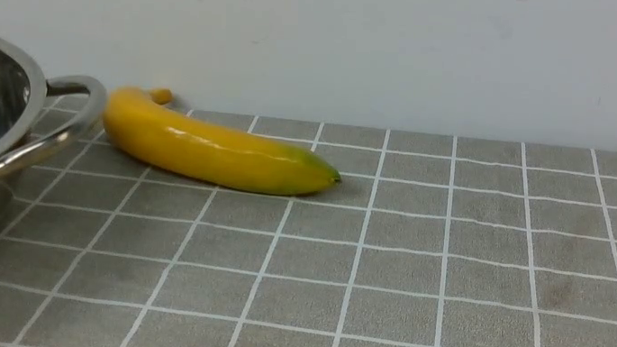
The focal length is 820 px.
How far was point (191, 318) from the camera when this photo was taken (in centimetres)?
40.6

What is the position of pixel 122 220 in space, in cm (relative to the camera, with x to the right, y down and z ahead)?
(-10.9, 2.8, 48.4)

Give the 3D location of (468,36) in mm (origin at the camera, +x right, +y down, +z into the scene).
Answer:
(108, -92, 552)

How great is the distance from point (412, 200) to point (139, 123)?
0.587ft

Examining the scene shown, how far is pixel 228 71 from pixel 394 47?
4.83 inches

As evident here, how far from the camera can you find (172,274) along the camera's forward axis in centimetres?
43.8

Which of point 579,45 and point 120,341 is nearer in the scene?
point 120,341

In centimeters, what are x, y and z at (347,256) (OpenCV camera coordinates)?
(2.2, 4.6, 45.2)

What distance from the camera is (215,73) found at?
1.981 feet

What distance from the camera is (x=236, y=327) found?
0.40 m

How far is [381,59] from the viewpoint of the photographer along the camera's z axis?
57.2 centimetres

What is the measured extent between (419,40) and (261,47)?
0.11 meters

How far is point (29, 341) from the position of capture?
0.39 m

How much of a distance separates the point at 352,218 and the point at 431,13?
158 millimetres

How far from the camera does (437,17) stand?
21.61 inches

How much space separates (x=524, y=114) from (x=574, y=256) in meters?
0.15

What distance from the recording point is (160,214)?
48.8 cm

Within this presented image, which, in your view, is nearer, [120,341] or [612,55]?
[120,341]

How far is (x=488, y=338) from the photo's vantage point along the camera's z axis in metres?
0.39

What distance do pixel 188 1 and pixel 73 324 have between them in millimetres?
263
